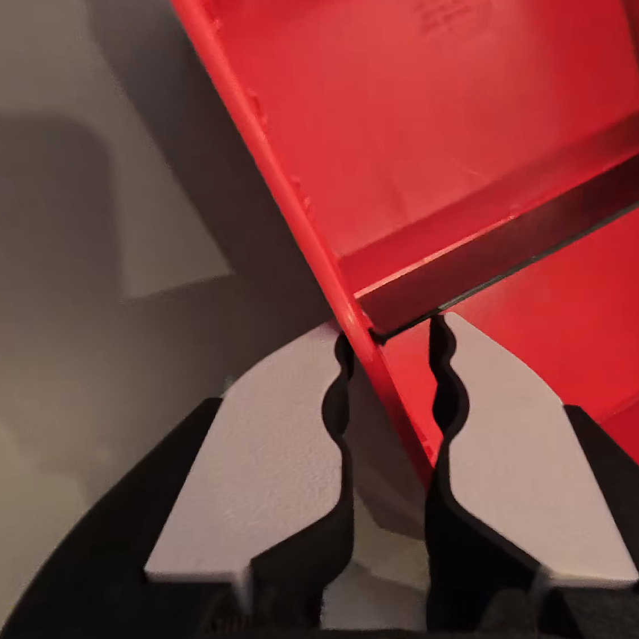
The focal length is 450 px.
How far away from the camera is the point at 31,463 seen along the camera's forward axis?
21.8 centimetres

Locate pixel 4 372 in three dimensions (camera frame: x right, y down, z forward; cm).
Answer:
(-12.5, 2.3, 21.1)

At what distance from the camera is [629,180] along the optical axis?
170mm

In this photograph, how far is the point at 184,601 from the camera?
0.061m

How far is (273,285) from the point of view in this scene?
0.700 feet

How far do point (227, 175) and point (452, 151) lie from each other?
0.100 meters

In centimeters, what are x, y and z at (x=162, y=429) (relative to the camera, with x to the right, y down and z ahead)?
(-6.8, 5.1, 22.0)

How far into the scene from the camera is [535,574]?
2.21 inches

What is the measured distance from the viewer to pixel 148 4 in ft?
0.638

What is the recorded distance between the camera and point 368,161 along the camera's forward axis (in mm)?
207

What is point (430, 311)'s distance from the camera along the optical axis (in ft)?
0.435

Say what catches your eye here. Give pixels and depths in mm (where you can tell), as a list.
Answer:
- empty red bin (443,45): 203 mm
- black divider (619,185)
